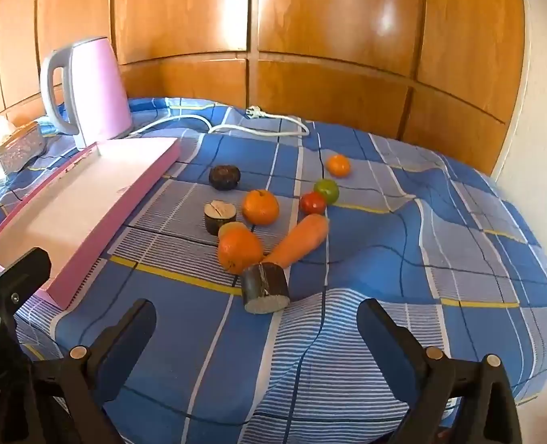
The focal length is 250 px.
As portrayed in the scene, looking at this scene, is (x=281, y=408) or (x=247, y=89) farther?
(x=247, y=89)

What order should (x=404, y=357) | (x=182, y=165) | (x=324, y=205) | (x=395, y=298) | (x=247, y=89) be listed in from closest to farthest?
(x=404, y=357)
(x=395, y=298)
(x=324, y=205)
(x=182, y=165)
(x=247, y=89)

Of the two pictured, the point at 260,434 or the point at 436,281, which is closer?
the point at 260,434

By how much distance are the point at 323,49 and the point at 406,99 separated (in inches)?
9.05

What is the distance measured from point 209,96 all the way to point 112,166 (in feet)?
1.038

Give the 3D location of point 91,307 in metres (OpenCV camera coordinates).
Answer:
(-0.152, 0.072, 0.157)

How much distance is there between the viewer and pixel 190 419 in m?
0.109

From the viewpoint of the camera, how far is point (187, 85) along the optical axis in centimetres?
51.8

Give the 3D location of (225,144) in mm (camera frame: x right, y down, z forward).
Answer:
(-78, -128, 391)

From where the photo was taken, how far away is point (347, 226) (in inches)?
10.94

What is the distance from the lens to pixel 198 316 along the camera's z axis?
0.171 metres

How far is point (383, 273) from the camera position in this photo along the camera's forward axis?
205 millimetres

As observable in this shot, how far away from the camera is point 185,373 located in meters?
0.131

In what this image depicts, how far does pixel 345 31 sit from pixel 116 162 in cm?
53.4

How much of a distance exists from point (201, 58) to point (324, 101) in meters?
0.309

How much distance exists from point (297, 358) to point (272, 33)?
0.579 meters

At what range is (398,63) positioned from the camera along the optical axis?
1.414ft

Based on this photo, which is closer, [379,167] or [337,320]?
[337,320]

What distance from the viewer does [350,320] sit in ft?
0.556

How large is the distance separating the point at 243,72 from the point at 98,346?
1.916 feet

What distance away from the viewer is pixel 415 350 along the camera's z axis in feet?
0.216

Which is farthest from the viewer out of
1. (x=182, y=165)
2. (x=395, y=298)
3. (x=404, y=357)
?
(x=182, y=165)

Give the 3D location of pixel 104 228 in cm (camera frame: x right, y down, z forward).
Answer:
(-16.7, 0.5, 20.4)
